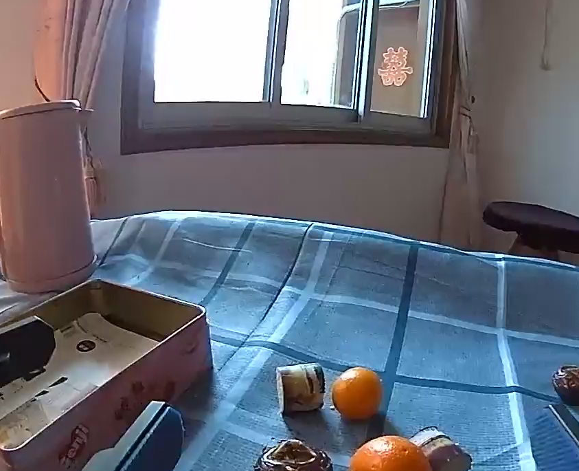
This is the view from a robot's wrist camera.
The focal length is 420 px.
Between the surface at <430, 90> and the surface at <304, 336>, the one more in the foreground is the surface at <304, 336>.
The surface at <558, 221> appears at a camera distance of 176.3 centimeters.
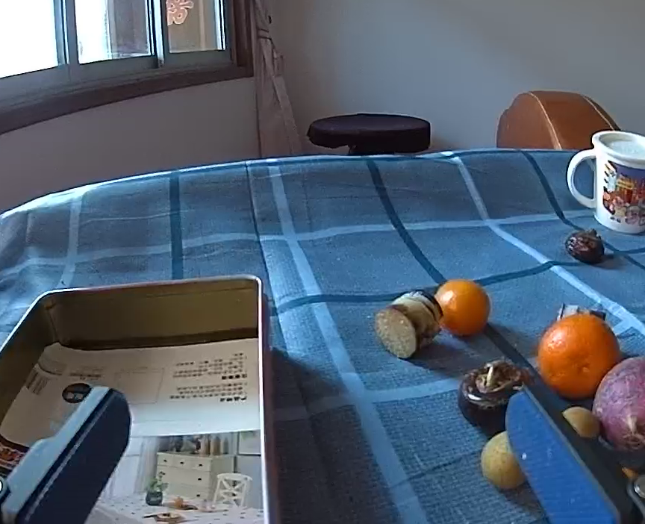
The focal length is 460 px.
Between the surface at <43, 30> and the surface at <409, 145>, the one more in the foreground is the surface at <43, 30>.
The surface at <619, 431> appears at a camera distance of 16.6 centimeters.
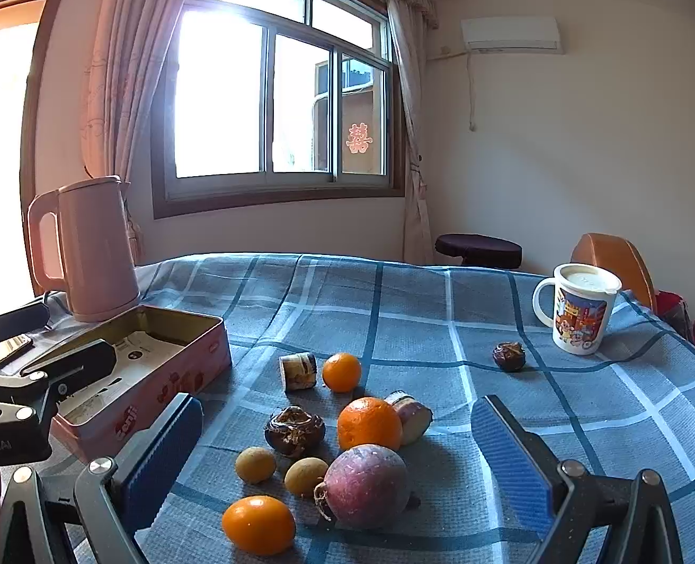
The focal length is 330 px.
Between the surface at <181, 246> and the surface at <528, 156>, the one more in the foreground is the surface at <181, 246>.
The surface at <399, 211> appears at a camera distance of 244.6 centimeters.
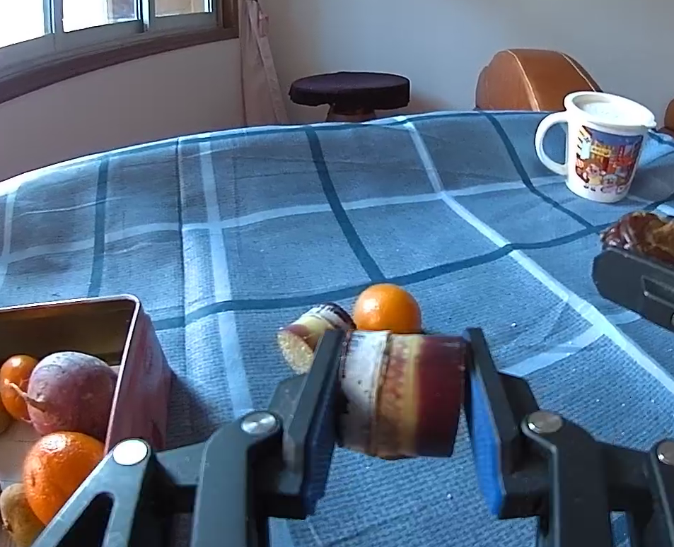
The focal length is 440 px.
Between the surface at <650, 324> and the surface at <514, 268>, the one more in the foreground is the surface at <650, 324>.
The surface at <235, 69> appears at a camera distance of 214.6 centimeters.
